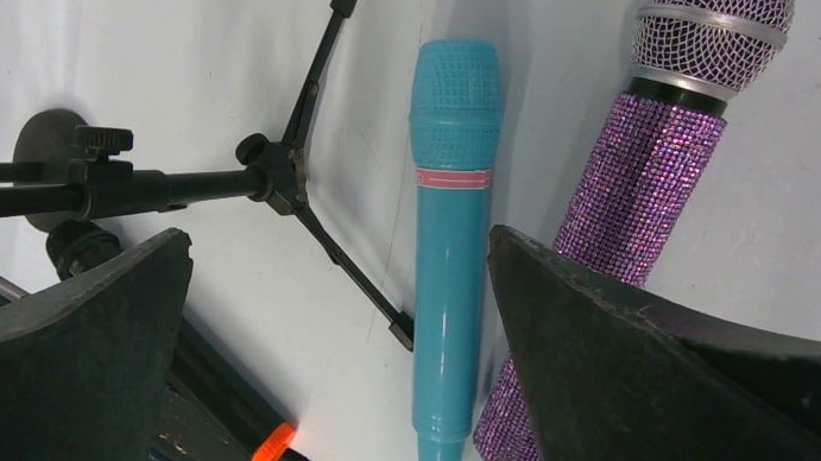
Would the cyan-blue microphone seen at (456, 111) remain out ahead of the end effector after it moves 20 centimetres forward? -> nope
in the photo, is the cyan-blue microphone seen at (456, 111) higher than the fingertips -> yep
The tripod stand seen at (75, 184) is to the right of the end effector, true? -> nope
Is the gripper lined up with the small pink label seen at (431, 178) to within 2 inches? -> nope
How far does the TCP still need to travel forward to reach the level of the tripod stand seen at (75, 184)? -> approx. 3.8 centimetres
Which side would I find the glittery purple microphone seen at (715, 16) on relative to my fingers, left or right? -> right
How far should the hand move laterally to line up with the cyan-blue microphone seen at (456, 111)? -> right by 5.4 centimetres
